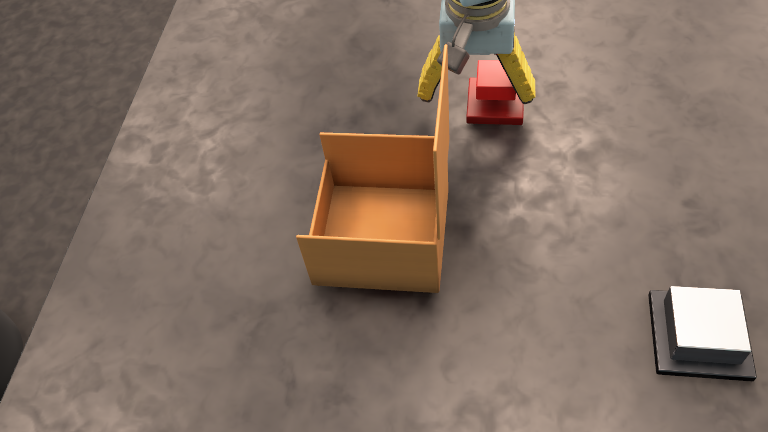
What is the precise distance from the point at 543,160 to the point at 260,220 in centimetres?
34.3

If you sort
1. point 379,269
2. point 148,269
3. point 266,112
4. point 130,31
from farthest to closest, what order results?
point 130,31 → point 266,112 → point 148,269 → point 379,269

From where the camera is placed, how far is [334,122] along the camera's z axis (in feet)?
3.086

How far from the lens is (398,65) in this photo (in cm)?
99.2

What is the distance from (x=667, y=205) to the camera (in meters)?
0.822

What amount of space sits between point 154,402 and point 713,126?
709 mm

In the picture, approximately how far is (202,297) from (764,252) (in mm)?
605

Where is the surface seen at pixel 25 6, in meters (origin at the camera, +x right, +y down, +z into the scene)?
(-1.278, -0.747, 2.611)

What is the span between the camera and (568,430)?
68.4 centimetres

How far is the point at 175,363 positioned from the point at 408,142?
338mm

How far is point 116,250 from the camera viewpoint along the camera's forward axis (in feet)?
2.794

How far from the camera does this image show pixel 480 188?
858mm

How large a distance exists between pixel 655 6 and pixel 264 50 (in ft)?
1.800

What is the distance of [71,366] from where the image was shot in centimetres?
76.9

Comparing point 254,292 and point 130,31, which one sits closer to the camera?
point 254,292

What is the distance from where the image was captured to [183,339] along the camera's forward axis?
0.776 metres

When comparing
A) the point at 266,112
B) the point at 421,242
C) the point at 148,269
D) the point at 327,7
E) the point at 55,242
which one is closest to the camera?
the point at 421,242

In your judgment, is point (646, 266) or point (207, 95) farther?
point (207, 95)

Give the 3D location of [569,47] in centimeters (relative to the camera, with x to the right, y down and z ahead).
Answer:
(24.9, -22.6, 98.4)

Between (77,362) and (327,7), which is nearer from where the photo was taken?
(77,362)

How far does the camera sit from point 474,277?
789 mm

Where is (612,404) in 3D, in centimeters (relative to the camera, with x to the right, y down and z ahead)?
(21.7, 17.9, 69.5)

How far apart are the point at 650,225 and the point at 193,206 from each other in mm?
528
